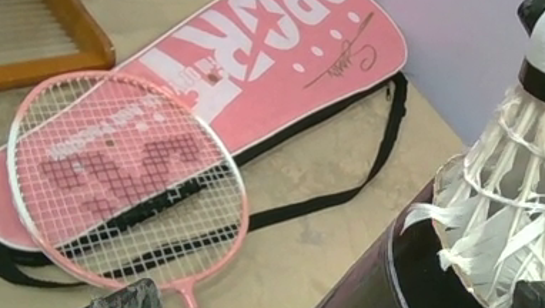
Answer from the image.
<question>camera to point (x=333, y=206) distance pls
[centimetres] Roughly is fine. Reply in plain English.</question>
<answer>Point (x=333, y=206) appears at a camera distance of 70 cm.</answer>
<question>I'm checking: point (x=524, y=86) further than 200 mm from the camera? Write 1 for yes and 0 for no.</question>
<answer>0</answer>
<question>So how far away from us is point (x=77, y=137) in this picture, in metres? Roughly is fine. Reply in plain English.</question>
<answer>The distance between the lens and point (x=77, y=137) is 0.59 m.</answer>
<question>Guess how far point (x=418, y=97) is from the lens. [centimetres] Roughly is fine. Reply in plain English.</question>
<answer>The estimated depth of point (x=418, y=97) from the camera is 91 cm.</answer>
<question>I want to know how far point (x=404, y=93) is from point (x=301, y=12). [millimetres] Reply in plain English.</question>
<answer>The segment joining point (x=404, y=93) and point (x=301, y=12) has a length of 185 mm.</answer>
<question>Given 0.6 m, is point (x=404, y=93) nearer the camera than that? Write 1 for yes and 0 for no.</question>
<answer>0</answer>
